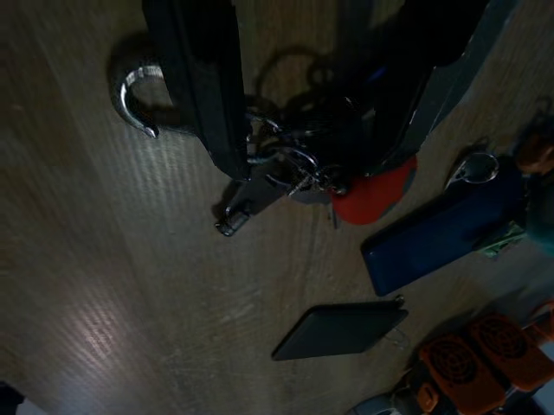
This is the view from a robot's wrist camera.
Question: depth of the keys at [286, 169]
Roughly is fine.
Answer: 14cm

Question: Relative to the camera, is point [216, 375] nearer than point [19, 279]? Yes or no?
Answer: no

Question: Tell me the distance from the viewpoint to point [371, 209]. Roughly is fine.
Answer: 14cm

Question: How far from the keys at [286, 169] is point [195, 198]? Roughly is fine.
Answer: 4cm

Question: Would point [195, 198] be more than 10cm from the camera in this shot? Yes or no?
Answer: yes

